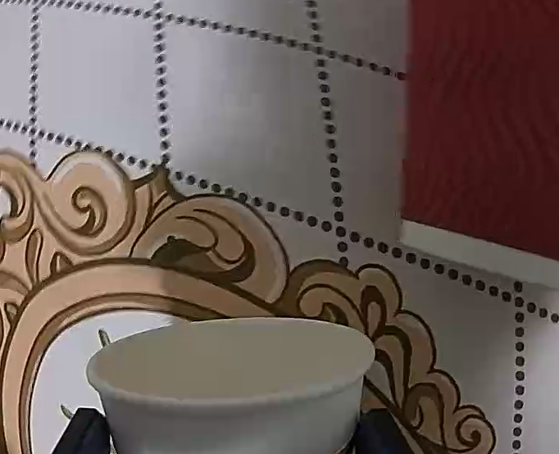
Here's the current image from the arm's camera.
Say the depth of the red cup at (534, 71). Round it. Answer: 9 cm
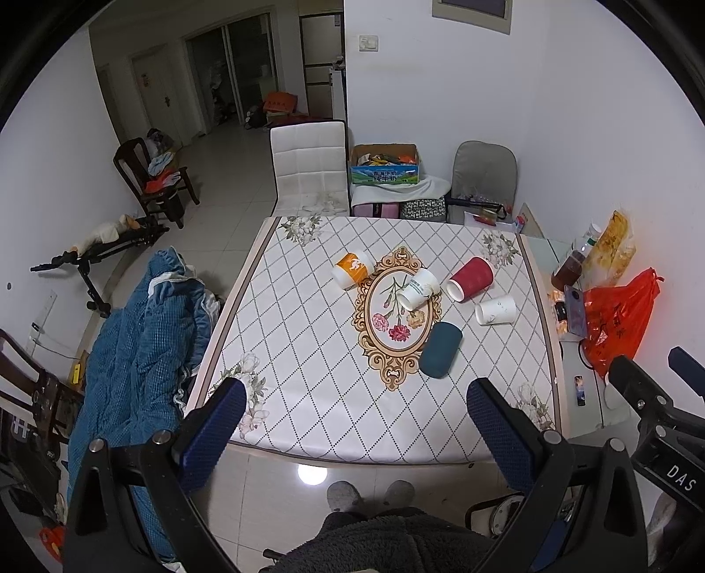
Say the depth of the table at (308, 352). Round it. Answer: 58 cm
